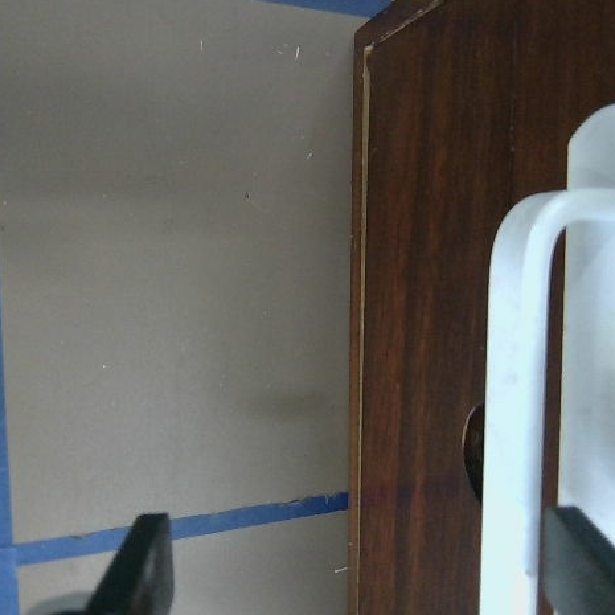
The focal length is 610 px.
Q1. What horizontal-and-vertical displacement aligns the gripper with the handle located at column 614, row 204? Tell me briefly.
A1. 0.060 meters to the right and 0.082 meters up.

